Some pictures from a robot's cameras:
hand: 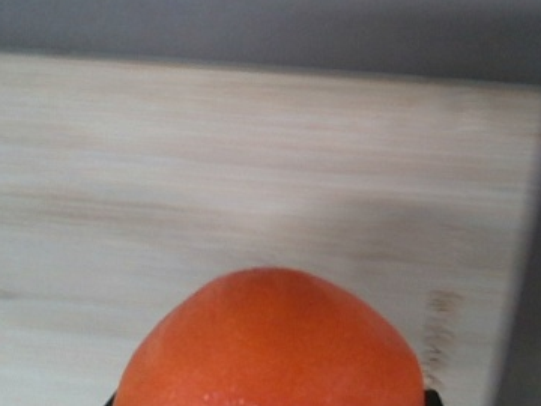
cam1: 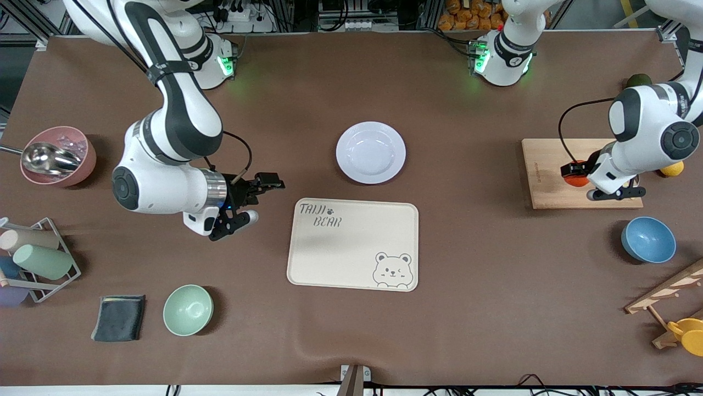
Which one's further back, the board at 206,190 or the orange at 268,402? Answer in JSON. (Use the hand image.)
{"estimate": "board"}
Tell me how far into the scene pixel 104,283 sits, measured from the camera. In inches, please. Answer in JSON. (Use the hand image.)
{"estimate_in": 10.4}
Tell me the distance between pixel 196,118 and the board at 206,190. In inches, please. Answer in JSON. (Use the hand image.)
{"estimate_in": 1.2}
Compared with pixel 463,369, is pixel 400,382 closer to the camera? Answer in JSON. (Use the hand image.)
{"estimate": true}
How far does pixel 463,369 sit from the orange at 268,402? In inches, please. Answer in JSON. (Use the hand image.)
{"estimate_in": 6.4}
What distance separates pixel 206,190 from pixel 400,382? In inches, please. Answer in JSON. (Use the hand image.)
{"estimate_in": 5.2}
